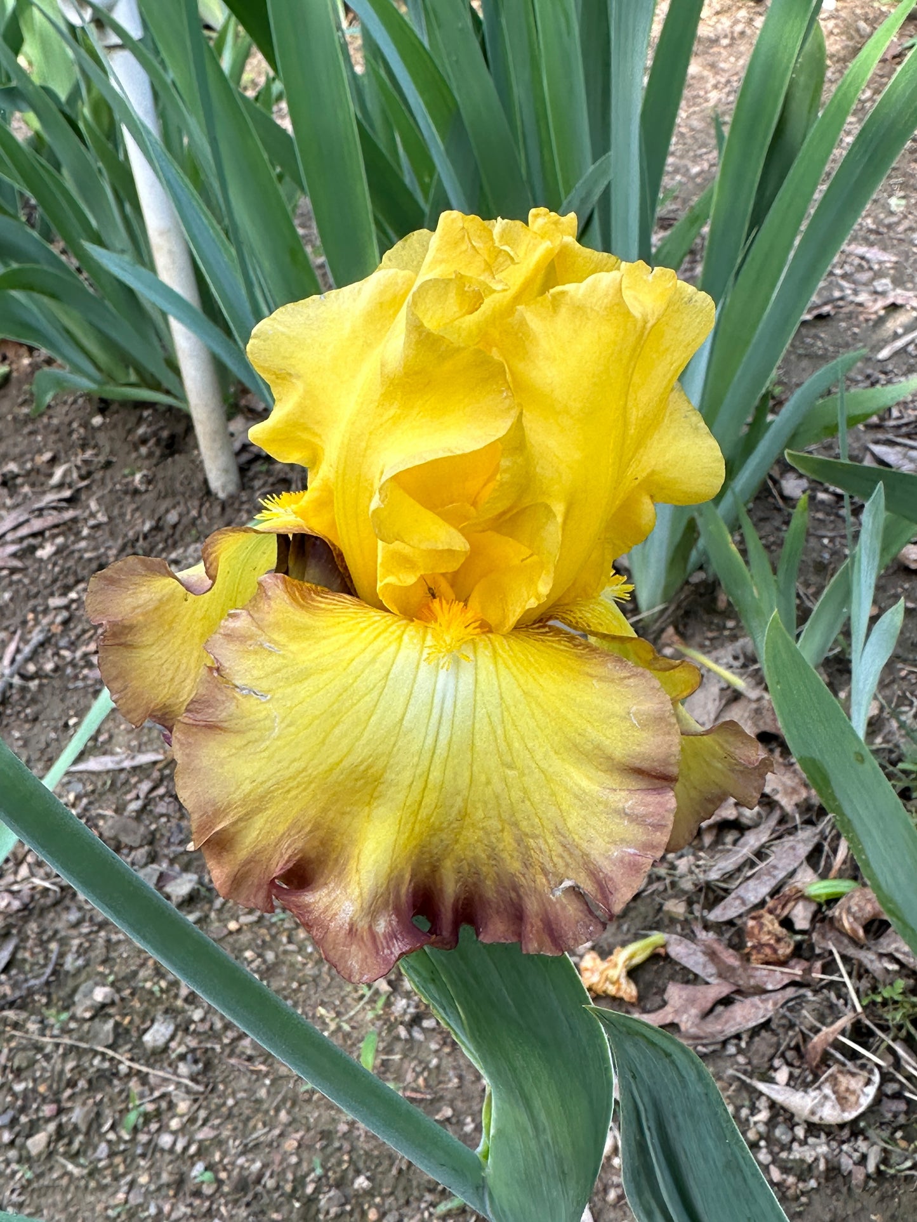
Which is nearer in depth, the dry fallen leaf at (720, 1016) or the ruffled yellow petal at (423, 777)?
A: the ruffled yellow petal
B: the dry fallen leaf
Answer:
A: the ruffled yellow petal
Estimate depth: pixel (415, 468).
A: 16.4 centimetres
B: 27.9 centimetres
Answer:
B: 27.9 centimetres
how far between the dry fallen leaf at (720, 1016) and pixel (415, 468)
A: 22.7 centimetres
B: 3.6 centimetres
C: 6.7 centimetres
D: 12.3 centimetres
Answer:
A: 22.7 centimetres
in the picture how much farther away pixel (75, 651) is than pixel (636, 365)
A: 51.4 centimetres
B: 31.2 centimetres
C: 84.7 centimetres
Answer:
B: 31.2 centimetres
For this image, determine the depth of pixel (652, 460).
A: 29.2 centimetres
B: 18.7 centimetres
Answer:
A: 29.2 centimetres
